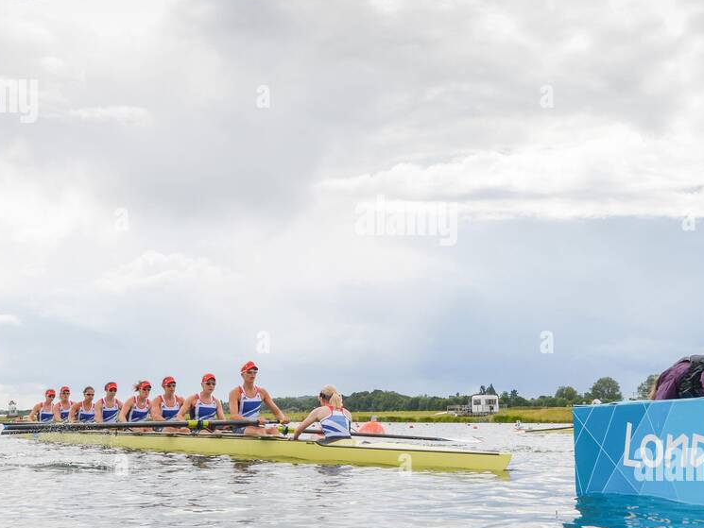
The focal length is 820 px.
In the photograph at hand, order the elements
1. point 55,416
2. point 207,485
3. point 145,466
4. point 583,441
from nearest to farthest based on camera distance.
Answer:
1. point 583,441
2. point 207,485
3. point 145,466
4. point 55,416

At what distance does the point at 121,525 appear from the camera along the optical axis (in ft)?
30.2

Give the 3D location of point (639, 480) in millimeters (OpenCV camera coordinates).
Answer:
(3464, 2605, 9727)

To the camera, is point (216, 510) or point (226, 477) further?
point (226, 477)

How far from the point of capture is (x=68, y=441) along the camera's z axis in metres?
29.9

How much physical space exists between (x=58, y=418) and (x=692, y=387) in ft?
93.9

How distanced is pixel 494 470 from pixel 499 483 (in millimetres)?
1384

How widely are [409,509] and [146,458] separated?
12.3 m

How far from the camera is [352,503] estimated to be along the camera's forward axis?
427 inches

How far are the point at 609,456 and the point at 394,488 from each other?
12.0 ft

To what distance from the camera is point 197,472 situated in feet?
53.5

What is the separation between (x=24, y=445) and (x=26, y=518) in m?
22.3

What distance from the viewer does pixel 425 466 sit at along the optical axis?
1536cm

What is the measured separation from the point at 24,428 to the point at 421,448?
13.5m

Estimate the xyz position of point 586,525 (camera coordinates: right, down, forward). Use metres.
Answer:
(2.39, 2.67, 8.27)

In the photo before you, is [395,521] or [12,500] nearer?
[395,521]

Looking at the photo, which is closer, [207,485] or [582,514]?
[582,514]

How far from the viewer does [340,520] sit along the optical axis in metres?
9.25

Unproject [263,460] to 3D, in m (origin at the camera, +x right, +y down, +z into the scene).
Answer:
(-2.01, 4.48, 18.99)

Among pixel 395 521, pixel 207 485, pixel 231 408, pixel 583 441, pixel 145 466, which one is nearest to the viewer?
pixel 395 521

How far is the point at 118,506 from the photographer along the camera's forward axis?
36.2 ft

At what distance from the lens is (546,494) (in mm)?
11565

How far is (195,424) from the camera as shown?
68.5 ft
